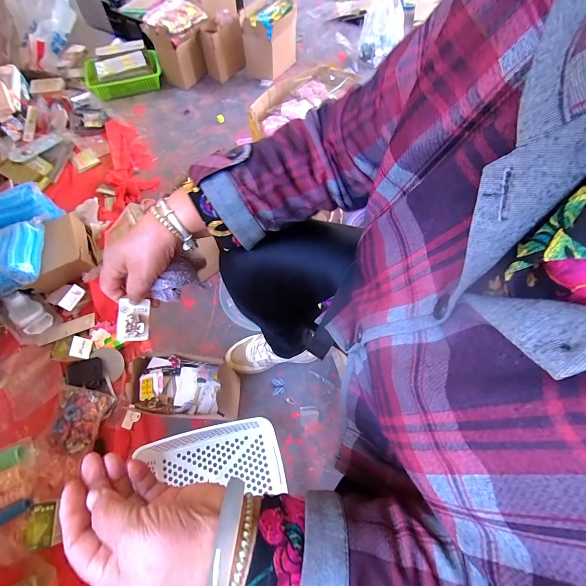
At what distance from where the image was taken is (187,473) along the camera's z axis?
64.2 cm

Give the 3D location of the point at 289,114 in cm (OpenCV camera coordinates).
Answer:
(-1.4, -52.7, 89.0)

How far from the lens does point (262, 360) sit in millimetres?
714

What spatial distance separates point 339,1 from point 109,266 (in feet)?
7.974

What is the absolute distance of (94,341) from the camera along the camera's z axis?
0.761m

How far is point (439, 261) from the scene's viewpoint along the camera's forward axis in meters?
0.210

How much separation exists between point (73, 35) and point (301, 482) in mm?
2354

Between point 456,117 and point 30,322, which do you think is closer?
point 456,117

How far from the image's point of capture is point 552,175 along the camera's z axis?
5.25 inches

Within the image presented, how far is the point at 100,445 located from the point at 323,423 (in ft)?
1.674

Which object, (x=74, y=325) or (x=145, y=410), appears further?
(x=74, y=325)

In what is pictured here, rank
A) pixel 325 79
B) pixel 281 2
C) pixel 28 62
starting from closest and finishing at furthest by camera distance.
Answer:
pixel 325 79 < pixel 281 2 < pixel 28 62

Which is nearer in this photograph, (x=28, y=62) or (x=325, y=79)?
(x=325, y=79)

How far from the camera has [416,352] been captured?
21.4cm

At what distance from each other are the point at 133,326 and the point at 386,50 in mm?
1799

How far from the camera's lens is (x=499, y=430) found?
15.2 centimetres

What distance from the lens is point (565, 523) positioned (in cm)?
13.4

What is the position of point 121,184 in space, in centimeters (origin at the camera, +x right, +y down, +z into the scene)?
(-64.8, -40.2, 108.9)

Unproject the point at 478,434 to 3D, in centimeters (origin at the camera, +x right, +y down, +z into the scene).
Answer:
(9.9, 7.6, 16.2)

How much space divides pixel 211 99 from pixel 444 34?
1491mm

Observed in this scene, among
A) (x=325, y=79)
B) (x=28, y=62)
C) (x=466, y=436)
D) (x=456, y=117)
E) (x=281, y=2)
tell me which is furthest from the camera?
(x=28, y=62)

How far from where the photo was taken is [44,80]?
1.476 meters

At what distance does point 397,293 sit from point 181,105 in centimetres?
156.6
